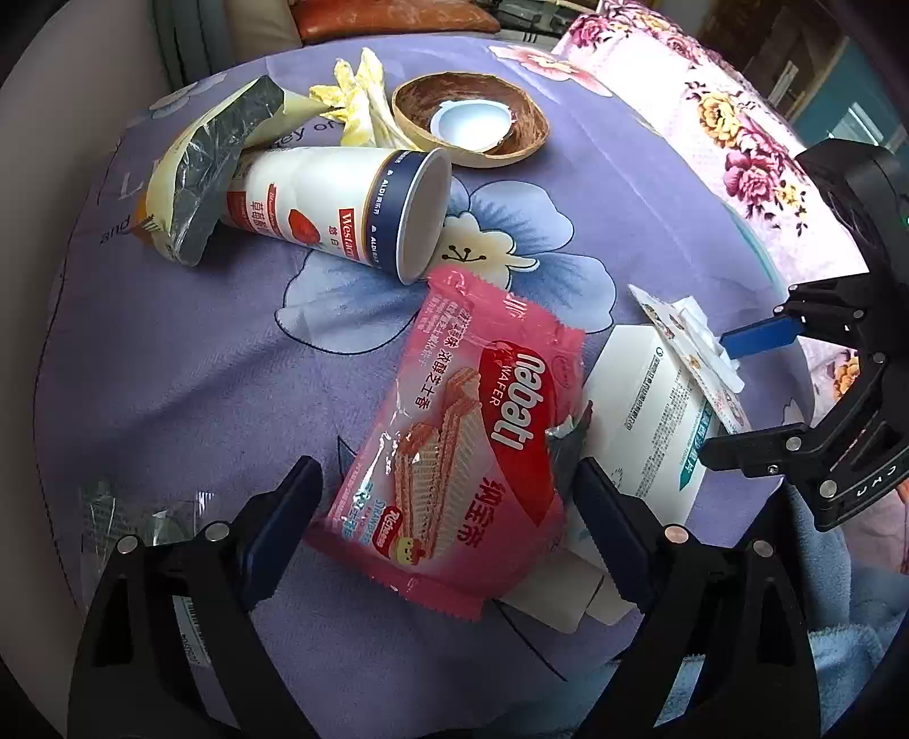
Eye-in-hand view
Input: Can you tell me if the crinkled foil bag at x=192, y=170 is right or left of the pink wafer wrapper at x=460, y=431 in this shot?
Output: left
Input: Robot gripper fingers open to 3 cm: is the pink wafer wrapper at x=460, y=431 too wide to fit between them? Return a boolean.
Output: True
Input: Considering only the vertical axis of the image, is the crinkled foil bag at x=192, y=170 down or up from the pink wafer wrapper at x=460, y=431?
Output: up
